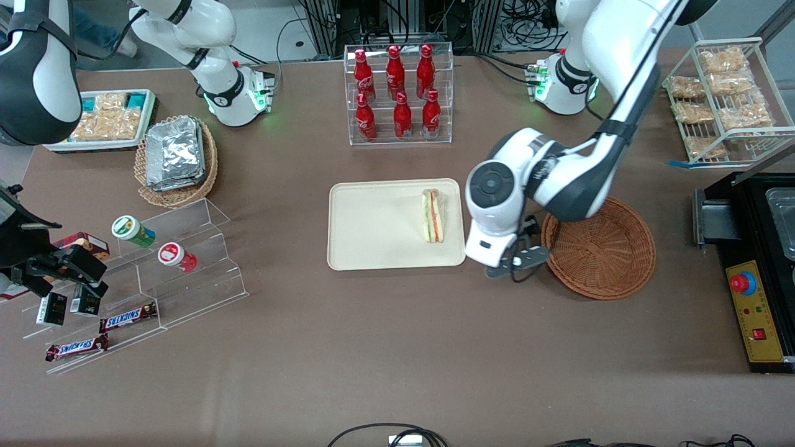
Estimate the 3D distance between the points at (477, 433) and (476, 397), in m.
0.075
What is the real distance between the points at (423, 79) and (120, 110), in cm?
93.9
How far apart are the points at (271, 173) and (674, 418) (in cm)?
121.4
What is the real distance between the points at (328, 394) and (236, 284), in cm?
38.2
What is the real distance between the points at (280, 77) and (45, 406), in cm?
111.5
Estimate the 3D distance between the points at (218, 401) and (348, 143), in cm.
78.2
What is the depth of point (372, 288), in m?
1.082
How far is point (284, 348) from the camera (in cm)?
103.1
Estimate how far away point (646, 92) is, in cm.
56.1
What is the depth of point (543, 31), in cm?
222.6
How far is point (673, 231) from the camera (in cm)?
110.0
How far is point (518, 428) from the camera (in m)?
0.937
